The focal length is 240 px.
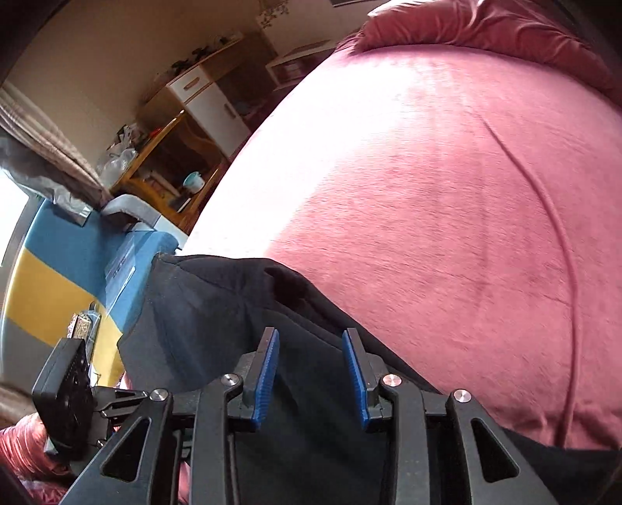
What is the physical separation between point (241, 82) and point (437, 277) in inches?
76.92

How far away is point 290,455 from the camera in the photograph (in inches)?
6.01

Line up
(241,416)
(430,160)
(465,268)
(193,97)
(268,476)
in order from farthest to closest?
1. (193,97)
2. (430,160)
3. (465,268)
4. (268,476)
5. (241,416)

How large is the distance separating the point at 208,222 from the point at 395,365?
38.4cm

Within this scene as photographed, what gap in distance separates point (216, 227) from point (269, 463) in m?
0.35

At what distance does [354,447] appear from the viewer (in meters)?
0.14

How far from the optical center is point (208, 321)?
242 millimetres

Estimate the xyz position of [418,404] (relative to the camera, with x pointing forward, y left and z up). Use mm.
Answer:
(64, -37, -44)

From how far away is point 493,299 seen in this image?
167mm

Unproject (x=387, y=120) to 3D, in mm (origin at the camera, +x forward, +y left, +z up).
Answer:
(351, -146, 272)

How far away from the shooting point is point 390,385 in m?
0.07

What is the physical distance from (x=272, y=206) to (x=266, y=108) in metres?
1.59

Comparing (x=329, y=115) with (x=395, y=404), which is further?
(x=329, y=115)

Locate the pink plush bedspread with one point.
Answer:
(446, 202)

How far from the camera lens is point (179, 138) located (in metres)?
1.09

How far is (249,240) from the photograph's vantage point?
0.33 metres

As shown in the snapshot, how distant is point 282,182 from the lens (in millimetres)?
376

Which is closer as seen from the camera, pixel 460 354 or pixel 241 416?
pixel 241 416
